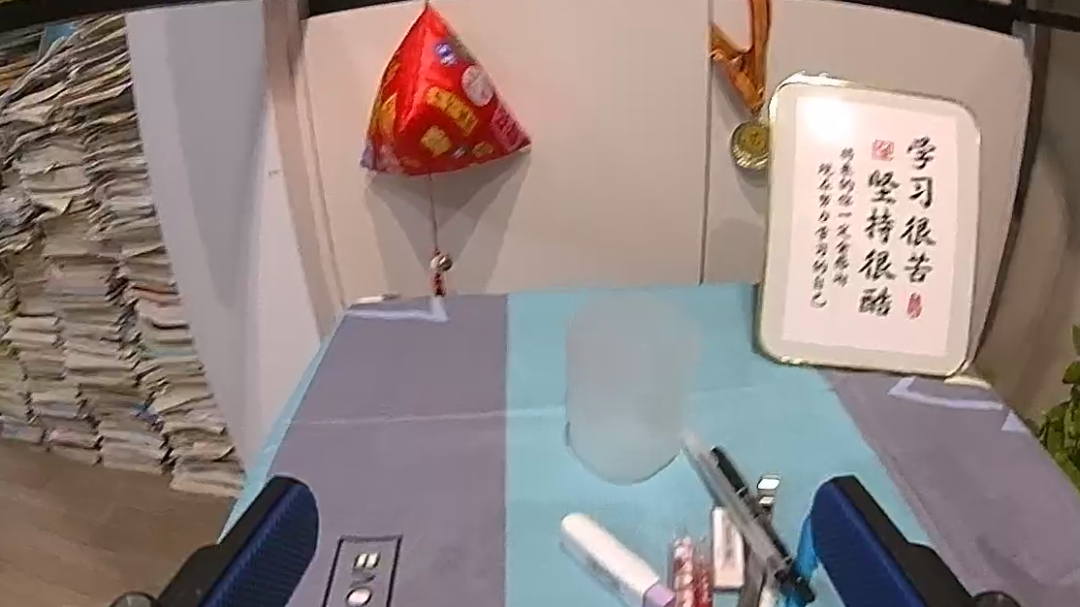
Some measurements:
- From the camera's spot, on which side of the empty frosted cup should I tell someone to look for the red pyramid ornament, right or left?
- left
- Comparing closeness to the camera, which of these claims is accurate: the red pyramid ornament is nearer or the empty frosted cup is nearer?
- the empty frosted cup is nearer
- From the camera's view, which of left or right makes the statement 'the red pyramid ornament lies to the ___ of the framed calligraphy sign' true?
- left
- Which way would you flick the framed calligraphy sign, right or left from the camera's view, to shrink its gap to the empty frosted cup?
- left
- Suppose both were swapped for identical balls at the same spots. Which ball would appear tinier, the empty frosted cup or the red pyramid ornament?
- the red pyramid ornament
